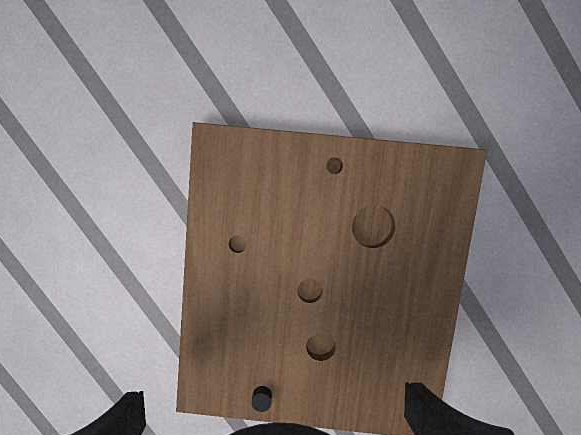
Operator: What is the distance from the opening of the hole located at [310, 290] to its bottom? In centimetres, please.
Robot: 0.5
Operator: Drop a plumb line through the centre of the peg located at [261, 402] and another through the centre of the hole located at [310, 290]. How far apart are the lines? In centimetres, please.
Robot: 6.0
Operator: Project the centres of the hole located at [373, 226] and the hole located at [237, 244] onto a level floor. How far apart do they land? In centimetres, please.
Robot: 6.5
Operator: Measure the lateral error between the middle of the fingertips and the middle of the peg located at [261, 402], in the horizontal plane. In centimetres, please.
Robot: 1.7
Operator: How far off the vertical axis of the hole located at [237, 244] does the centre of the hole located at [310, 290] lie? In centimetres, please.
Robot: 4.2
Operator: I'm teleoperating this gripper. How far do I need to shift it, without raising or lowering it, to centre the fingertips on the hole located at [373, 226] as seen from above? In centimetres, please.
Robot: 8.4
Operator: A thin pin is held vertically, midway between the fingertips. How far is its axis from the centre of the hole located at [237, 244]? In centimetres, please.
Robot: 6.5
